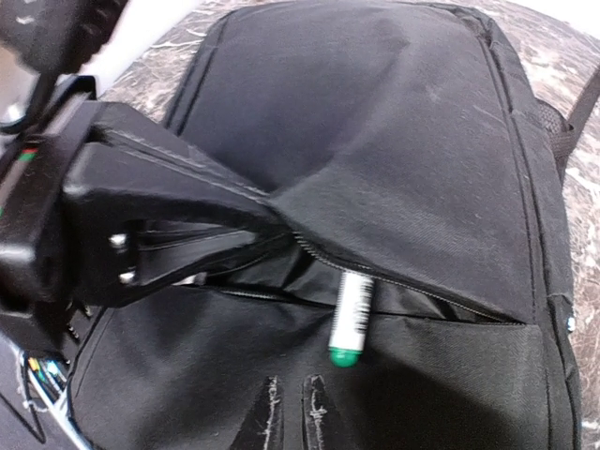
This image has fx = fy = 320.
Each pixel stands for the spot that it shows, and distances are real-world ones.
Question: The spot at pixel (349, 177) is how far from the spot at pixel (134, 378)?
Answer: about 139 millimeters

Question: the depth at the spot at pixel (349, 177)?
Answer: about 109 millimeters

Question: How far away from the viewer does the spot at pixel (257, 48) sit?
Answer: about 218 millimeters

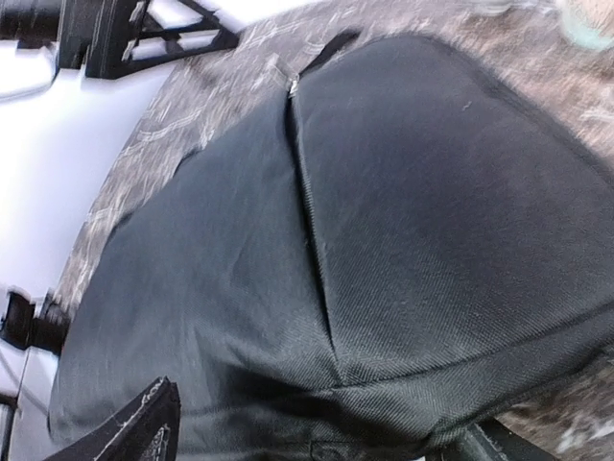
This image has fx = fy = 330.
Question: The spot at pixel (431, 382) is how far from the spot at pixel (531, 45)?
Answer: about 374 millimeters

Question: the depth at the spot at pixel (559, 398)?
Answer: about 142 millimeters

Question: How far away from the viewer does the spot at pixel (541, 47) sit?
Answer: about 250 millimeters

